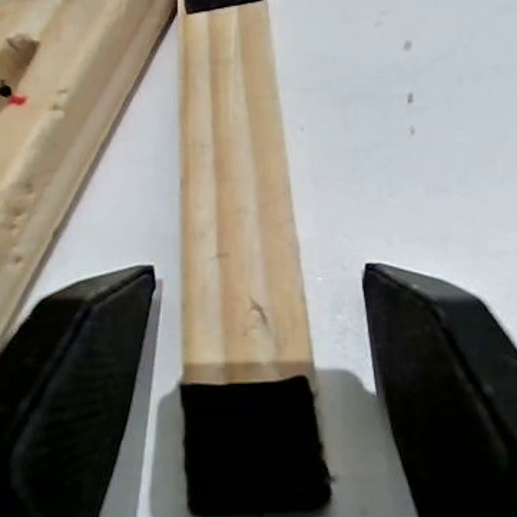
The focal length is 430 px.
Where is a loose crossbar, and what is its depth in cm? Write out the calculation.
Pixel: (238, 168)
Edges: (181, 242), (295, 232)
Size in pixels = √((295 - 181)² + (242 - 232)²) = 114 px
True size ≈ 2.5 cm
Depth = focal length × true size / size in pixels = 430 × 2.5 / 114 = 9.4 cm
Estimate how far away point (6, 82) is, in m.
0.11
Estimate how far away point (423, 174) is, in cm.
10.4
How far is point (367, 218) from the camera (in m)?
0.10
